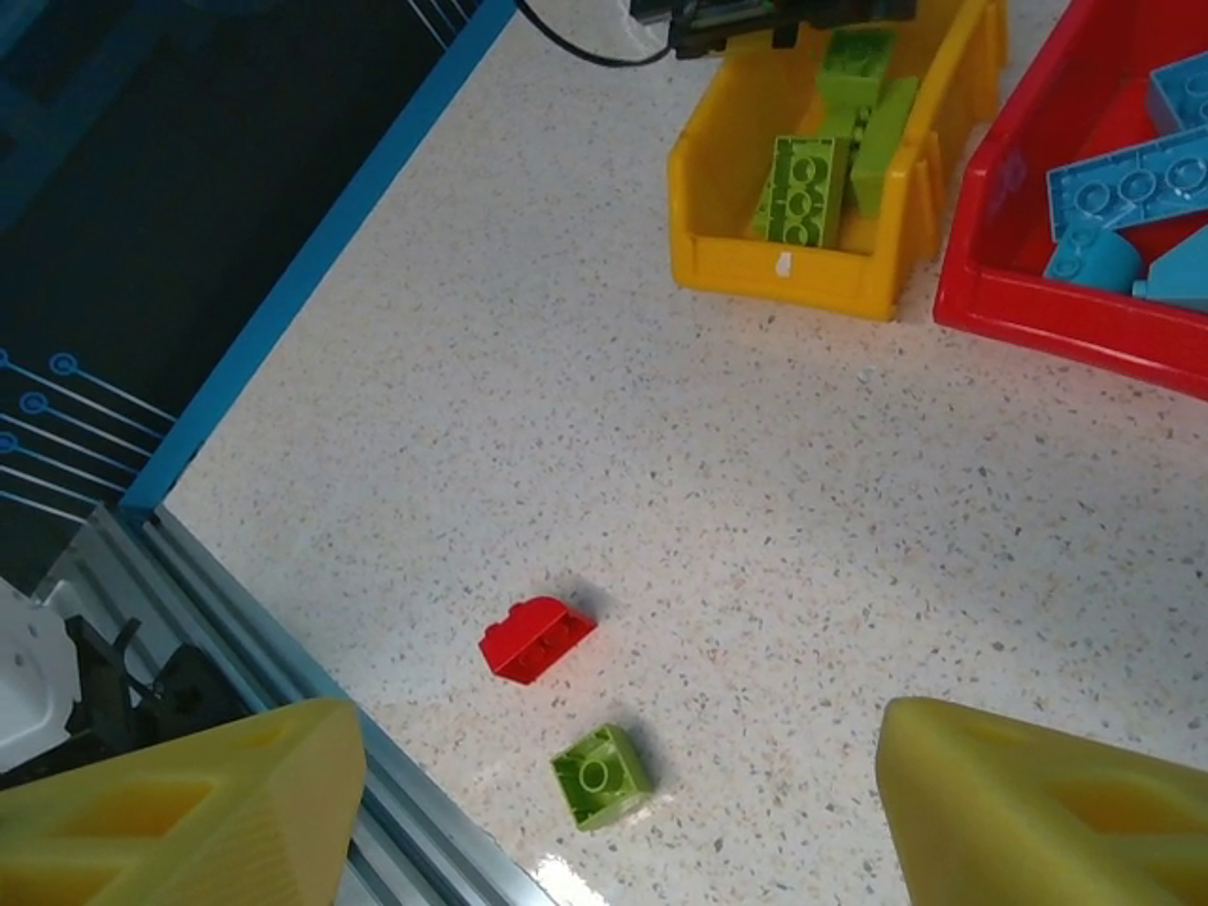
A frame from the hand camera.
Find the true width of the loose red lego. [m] approx. 0.047 metres
